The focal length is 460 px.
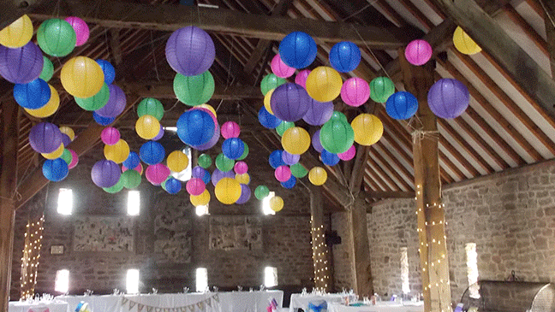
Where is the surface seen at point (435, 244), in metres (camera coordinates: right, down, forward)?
(1.94, 1.10, 5.71)

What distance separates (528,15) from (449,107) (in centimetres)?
170

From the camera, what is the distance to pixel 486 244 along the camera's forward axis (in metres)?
7.98

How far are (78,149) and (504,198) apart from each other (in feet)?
24.5

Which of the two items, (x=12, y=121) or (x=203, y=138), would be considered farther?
(x=12, y=121)

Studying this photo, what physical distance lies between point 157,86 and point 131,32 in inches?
49.9

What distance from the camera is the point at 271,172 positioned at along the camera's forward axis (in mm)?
13306

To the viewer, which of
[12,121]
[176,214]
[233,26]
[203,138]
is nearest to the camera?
[203,138]

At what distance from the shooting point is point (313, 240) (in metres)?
11.9

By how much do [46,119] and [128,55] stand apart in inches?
85.4

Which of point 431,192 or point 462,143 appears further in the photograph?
point 462,143

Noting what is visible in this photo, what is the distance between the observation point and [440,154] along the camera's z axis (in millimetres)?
8449

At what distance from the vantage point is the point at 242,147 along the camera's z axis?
697cm

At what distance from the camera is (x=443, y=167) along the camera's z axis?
347 inches

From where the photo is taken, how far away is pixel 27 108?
4.59 meters

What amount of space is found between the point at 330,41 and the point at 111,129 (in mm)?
3442

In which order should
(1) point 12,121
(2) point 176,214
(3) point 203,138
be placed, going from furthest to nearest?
(2) point 176,214, (1) point 12,121, (3) point 203,138

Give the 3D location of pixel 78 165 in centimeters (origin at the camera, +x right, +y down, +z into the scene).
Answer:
(-531, 25, 1189)

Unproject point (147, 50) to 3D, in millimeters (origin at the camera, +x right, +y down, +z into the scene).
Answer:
(-2822, -2271, 9916)

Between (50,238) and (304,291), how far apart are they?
6.66 meters

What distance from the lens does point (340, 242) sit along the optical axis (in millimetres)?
12769

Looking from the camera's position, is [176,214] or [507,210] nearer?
[507,210]

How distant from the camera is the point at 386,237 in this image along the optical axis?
36.6ft
